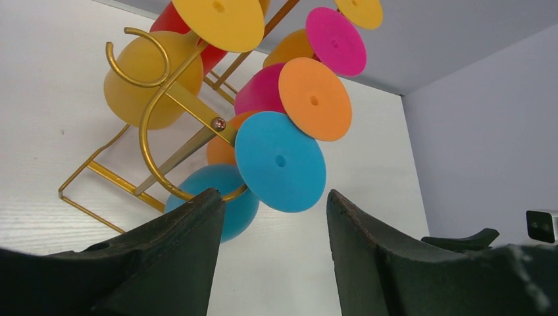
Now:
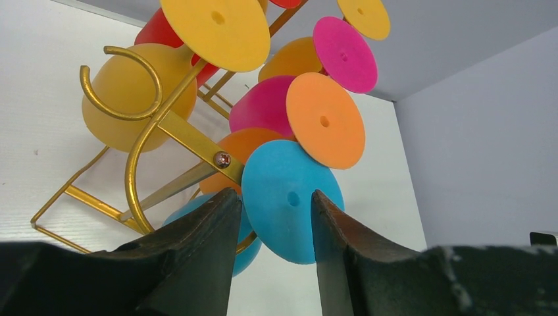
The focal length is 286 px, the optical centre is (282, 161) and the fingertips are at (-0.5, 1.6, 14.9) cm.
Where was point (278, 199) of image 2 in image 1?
[266, 160]
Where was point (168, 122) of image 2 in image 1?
[174, 91]
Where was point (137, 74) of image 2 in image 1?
[151, 57]
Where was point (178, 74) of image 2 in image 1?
[185, 56]
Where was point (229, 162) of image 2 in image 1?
[224, 126]
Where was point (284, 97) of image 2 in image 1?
[277, 78]
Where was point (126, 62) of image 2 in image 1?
[142, 46]
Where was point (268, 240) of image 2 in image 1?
[258, 191]
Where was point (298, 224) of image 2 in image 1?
[282, 181]
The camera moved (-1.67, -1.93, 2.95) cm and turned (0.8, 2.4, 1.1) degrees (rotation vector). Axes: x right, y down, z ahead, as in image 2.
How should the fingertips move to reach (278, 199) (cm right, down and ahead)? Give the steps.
In image 1: (266, 160)
Lens distortion: small
Corrected for the turn = (266, 160) rotated by (-0.8, -2.4, -1.1) degrees = (254, 164)
Shift in y = 164 - 199 = -35 px
Pixels from centre = 164 - 161 = 3 px
Depth = (focal length × move down - pixels from centre × move ahead) / shift = (286 × (-1.93) - 3 × 2.95) / (-35) = (-551.98 - 8.85) / (-35) = -560.83 / (-35) = 16.0 cm
Right of the camera = (x - centre x) × depth / focal length = (278 - 282) × 16.0 / 286 = -0.2 cm
Down from the camera = (y - centre y) × depth / focal length = (199 - 161) × 16.0 / 286 = 2.1 cm
Offset = (right, down, depth) - fingertips = (-0.2, 2.1, 16.0) - (-0.5, 1.6, 14.9) = (0.3, 0.5, 1.1) cm
Between the fingers? maybe
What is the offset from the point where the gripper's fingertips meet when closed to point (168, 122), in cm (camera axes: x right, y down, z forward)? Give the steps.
In image 1: (174, 91)
Lens distortion: small
Corrected for the turn = (174, 91) rotated by (-0.8, -2.4, -1.1) degrees = (159, 96)
Shift in y = 96 - 122 = -26 px
Pixels from centre = 96 - 161 = -65 px
Depth = (focal length × move down - pixels from centre × move ahead) / shift = (286 × (-1.93) - (-65) × 2.95) / (-26) = (-551.98 - (-191.75)) / (-26) = -360.23 / (-26) = 13.9 cm
Right of the camera = (x - centre x) × depth / focal length = (168 - 282) × 13.9 / 286 = -5.5 cm
Down from the camera = (y - centre y) × depth / focal length = (122 - 161) × 13.9 / 286 = -1.9 cm
Offset = (right, down, depth) - fingertips = (-5.5, -1.9, 13.9) - (-0.5, 1.6, 14.9) = (-5.0, -3.5, -1.0) cm
Between the fingers? no
